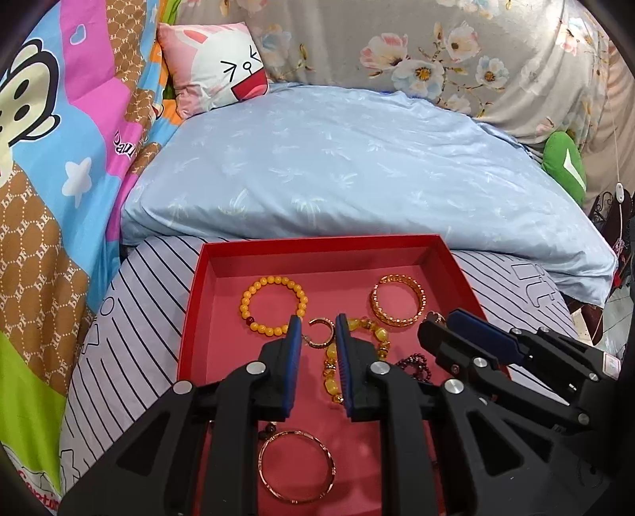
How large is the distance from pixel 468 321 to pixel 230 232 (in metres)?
0.262

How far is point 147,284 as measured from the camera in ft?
0.747

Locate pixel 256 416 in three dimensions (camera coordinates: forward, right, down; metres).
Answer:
(0.065, -0.020, 0.051)

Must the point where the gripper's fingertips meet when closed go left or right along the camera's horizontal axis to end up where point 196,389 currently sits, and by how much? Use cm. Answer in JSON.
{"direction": "left", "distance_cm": 4.0}

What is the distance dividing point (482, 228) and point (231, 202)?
33.8 cm

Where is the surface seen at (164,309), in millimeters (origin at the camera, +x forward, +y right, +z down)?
(210, -155, 52)

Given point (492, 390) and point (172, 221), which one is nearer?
point (492, 390)

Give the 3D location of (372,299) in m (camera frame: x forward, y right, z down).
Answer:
(0.228, 0.053, 0.039)

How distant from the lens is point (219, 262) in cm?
22.2

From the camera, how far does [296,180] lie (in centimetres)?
31.1

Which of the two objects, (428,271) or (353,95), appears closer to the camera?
(428,271)

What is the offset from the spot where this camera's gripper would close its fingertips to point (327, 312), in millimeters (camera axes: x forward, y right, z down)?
(91, 10, 16)

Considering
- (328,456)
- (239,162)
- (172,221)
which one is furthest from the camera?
(239,162)

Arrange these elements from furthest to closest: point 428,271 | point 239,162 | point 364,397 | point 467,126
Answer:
1. point 467,126
2. point 239,162
3. point 428,271
4. point 364,397

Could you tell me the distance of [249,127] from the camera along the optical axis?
45.2cm

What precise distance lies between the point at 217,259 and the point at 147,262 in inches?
4.60

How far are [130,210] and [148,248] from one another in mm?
69

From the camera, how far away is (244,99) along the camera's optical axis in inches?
25.05

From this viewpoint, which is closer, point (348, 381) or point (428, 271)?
point (348, 381)

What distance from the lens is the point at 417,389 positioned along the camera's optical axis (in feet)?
0.213

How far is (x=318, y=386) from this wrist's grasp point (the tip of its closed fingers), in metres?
0.081

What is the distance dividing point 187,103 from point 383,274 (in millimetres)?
661

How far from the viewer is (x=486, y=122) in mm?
773

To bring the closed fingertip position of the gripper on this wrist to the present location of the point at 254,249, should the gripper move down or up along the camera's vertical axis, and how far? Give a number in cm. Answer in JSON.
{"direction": "up", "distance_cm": 4.3}

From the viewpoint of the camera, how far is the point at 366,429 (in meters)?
0.152

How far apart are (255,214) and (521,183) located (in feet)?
2.108

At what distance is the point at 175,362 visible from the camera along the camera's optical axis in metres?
0.176
